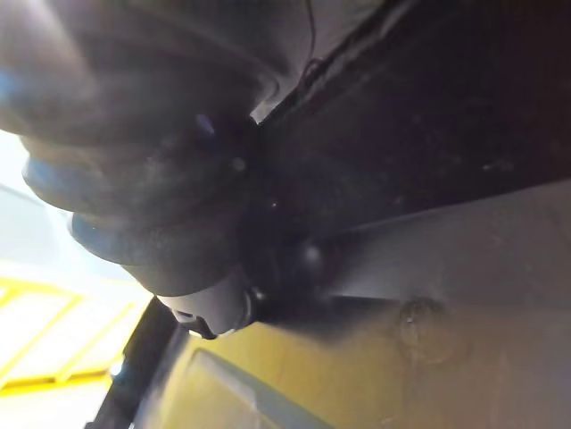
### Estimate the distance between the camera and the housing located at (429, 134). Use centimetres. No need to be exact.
6 centimetres

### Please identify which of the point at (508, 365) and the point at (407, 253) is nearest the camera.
The point at (508, 365)

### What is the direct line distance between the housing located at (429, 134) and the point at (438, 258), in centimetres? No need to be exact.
3 centimetres

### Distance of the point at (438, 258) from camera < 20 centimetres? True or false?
True

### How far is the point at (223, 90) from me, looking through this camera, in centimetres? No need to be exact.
6 centimetres

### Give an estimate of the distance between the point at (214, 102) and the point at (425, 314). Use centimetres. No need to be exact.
6 centimetres

